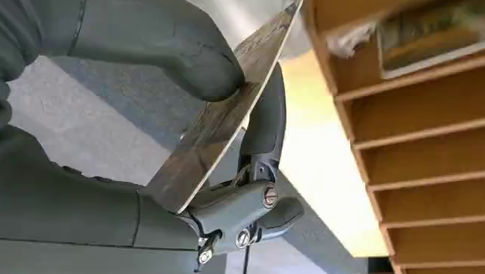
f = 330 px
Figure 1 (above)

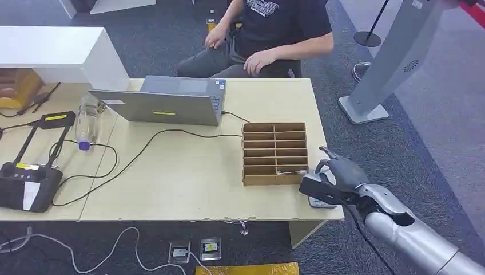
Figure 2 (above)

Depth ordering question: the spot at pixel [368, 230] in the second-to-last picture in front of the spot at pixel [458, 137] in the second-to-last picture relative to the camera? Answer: No.
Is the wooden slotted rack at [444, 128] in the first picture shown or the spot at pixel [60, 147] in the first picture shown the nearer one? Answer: Should be the wooden slotted rack at [444, 128] in the first picture shown.
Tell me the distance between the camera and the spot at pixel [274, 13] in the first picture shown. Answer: The camera is 17.3 centimetres from the spot at pixel [274, 13] in the first picture shown.
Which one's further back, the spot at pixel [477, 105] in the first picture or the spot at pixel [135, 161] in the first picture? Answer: The more distant is the spot at pixel [135, 161] in the first picture.
